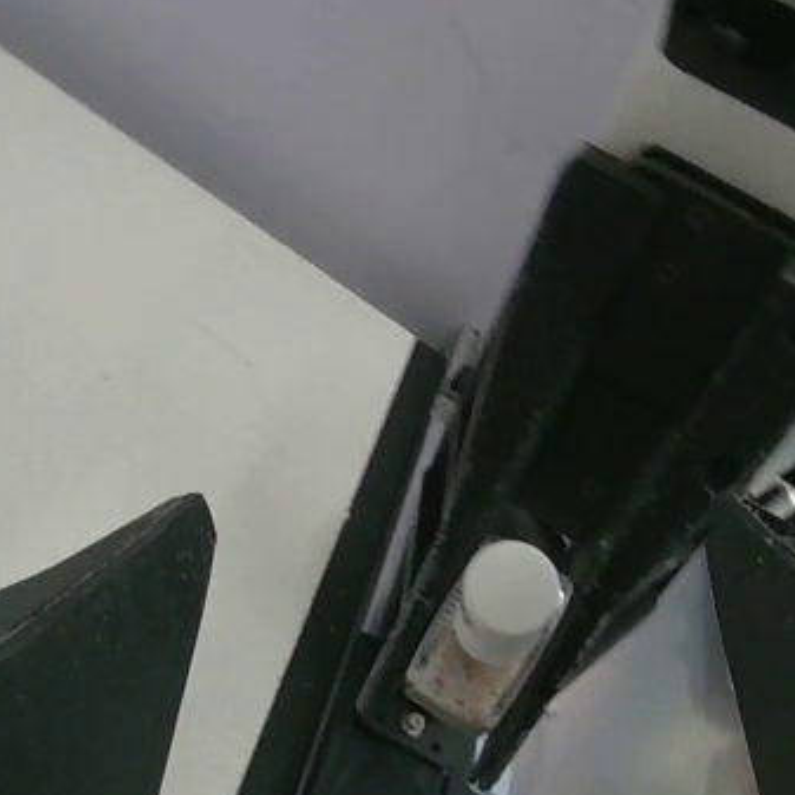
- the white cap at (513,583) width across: 1.6 centimetres.
